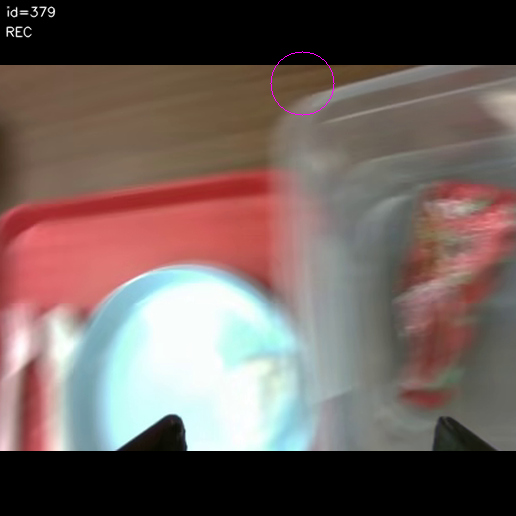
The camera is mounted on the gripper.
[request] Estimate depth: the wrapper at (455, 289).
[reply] ~0.228 meters
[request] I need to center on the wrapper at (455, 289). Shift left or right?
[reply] right
